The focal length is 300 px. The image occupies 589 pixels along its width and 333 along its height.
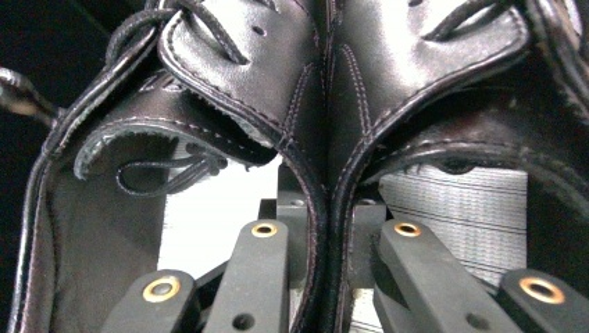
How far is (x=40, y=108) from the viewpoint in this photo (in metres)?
0.148

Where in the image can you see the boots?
(306,83)

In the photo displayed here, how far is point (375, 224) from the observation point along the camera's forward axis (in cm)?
7.9

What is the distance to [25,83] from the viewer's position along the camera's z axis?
5.62 inches

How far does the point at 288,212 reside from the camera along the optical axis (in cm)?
7.8
